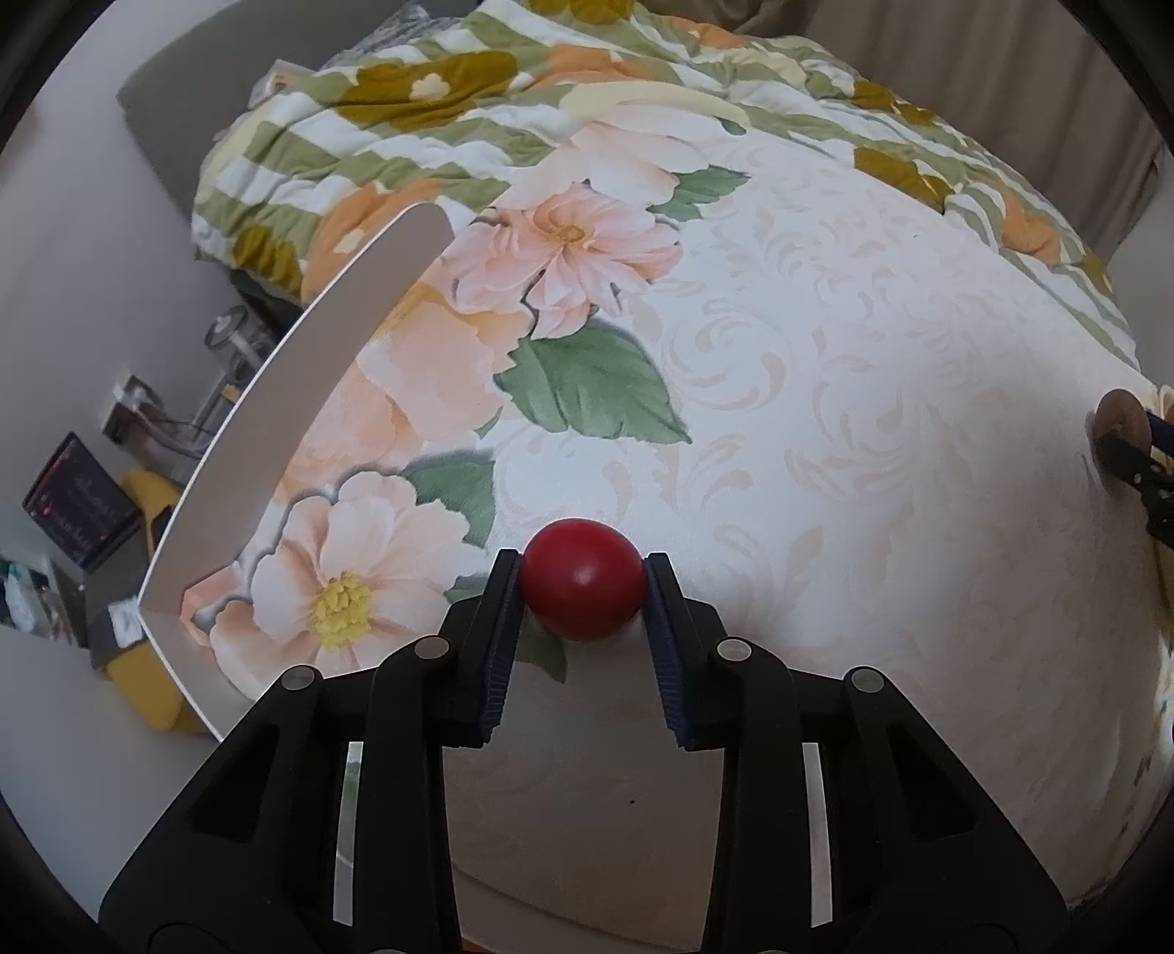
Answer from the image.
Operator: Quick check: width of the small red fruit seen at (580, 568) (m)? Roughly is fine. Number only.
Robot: 0.03
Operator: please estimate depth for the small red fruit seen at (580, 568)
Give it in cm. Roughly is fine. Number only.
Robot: 10
